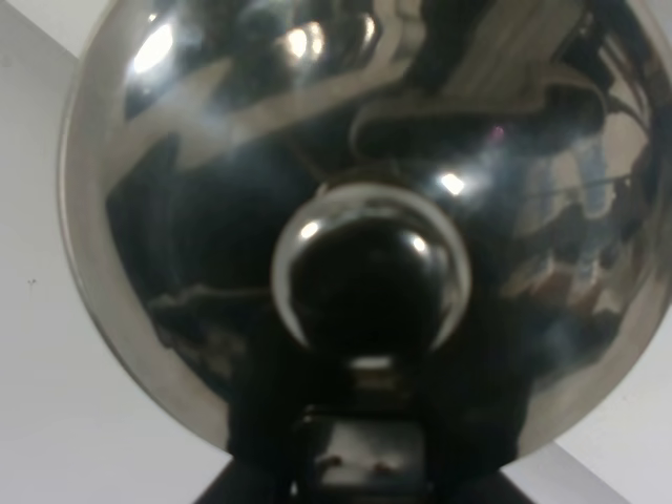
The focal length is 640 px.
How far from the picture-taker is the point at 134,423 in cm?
50.4
